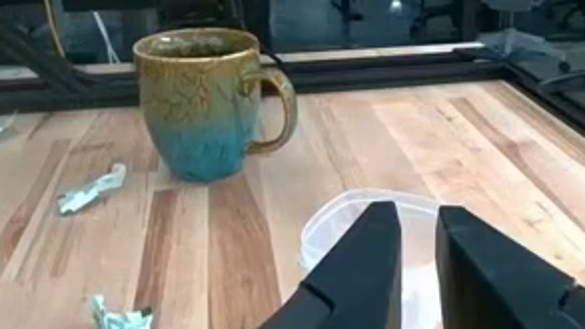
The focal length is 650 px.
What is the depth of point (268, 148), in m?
0.528
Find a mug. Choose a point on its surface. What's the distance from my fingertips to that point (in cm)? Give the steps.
Where the fingertips would meet: pixel (426, 229), depth ≈ 10.9 cm
Mug: pixel (200, 72), depth ≈ 49.0 cm
Forward = object depth − fingertip depth = 49.0 − 10.9 = 38.1 cm
Right of the fingertips ≈ -13.5 cm
Down from the fingertips ≈ -5.4 cm
Distance = √(forward² + right² + down²) = √(38.1² + (-13.5)² + (-5.4)²) = 40.8 cm
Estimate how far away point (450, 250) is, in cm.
9.0
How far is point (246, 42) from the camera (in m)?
0.556
